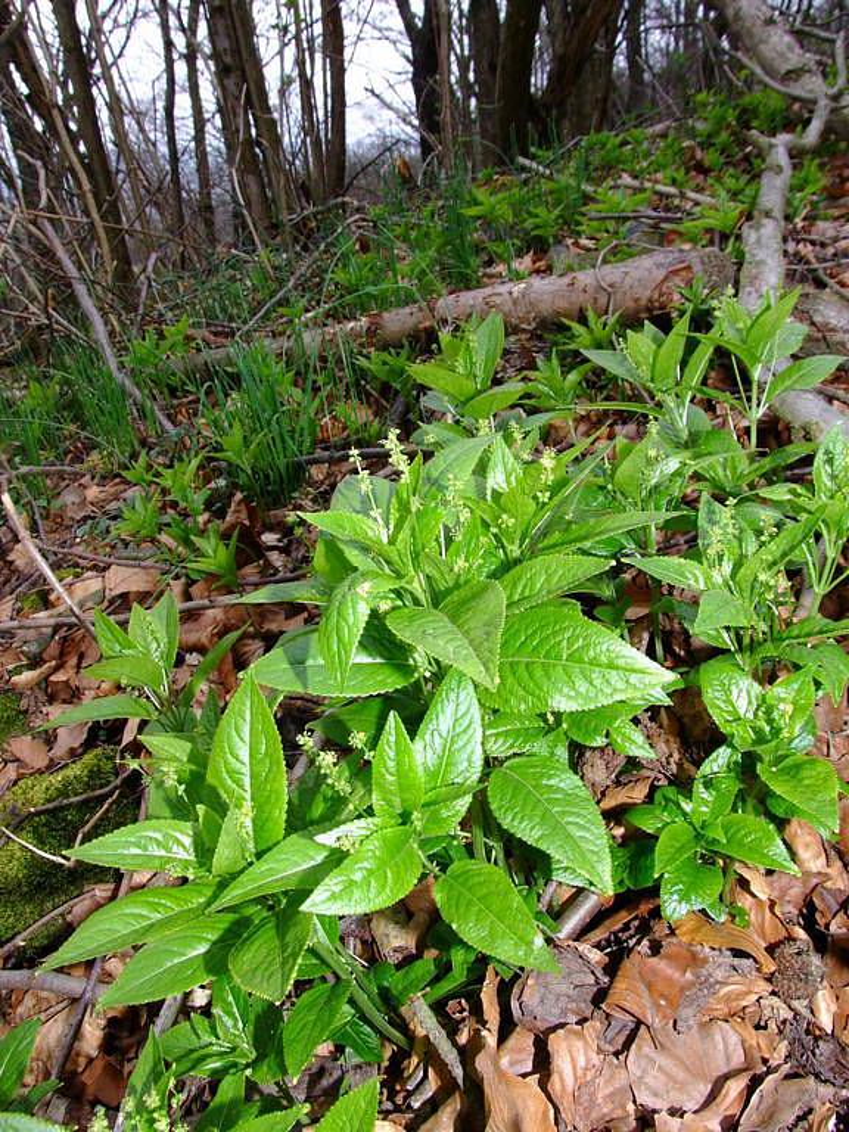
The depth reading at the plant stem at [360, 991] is 31 centimeters.
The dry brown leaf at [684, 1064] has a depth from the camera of 32 centimeters.
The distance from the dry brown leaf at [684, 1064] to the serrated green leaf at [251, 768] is 21 centimeters.
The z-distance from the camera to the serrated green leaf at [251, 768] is 28 centimeters.
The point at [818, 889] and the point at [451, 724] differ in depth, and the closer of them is the point at [451, 724].
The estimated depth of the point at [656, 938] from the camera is 35 centimeters.
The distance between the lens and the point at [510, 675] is 28 centimeters.
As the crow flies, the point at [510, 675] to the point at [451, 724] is 3 centimeters.
